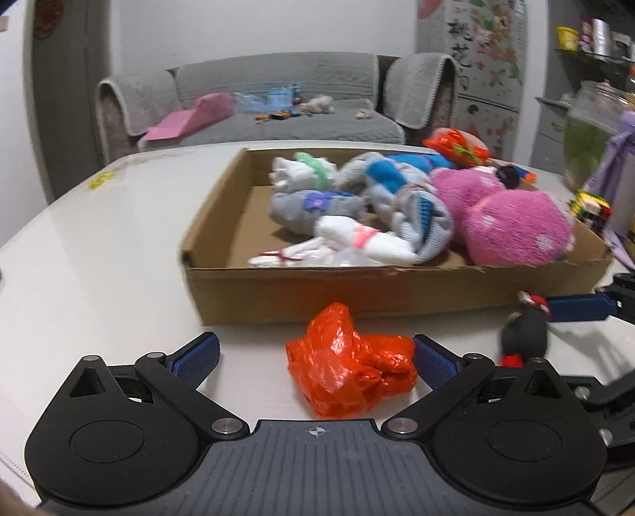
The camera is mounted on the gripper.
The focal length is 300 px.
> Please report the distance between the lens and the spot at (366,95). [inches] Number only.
55.5
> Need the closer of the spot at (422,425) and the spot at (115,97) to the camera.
spot at (422,425)
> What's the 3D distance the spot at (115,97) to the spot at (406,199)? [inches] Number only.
54.3
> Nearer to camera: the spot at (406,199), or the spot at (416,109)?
spot at (406,199)
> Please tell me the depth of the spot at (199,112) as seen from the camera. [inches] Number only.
40.6
